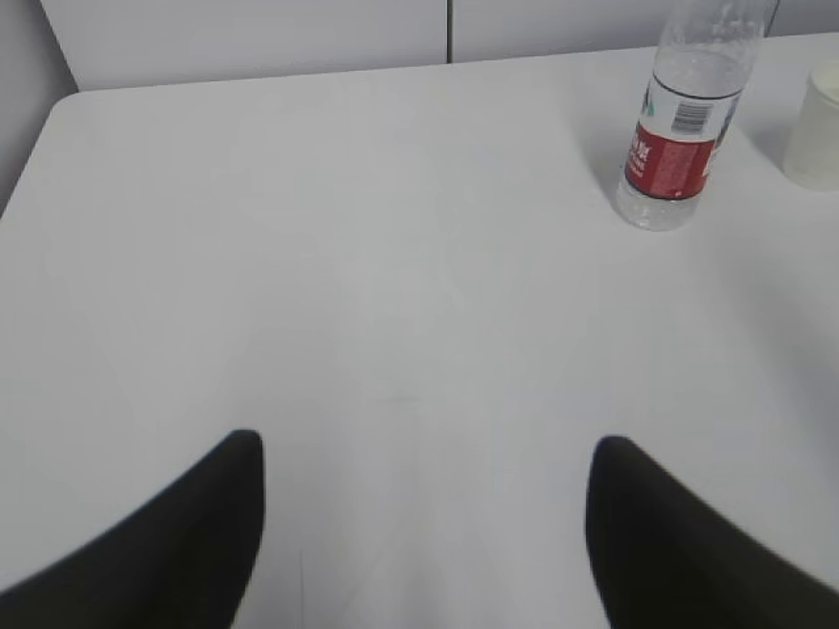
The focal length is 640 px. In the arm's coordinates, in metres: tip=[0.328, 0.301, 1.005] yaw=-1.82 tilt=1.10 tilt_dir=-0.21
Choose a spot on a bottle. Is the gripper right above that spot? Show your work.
Bottle: pixel (712, 38)
Going straight down, the gripper lands: below the picture
Error right in the picture ≈ 0.167 m
Error up in the picture ≈ 0.327 m
Picture right, in the arm's axes = (cos(yaw), sin(yaw)) = (cos(-1.82), sin(-1.82)) = (-0.247, -0.969)
Picture up, in the arm's axes = (-sin(yaw), cos(yaw)) = (0.969, -0.247)
Move = error right × picture right + error up × picture up = 0.167 × (-0.247, -0.969) + 0.327 × (0.969, -0.247) = (0.276, -0.243) m
Goal = tip + move = (0.328, 0.301) + (0.276, -0.243) = (0.604, 0.058) m
Distance to move = √(0.276² + (-0.243)²) = 0.368 m
Lined up (within 0.02 m)? 0.368 ≥ 0.02, so no
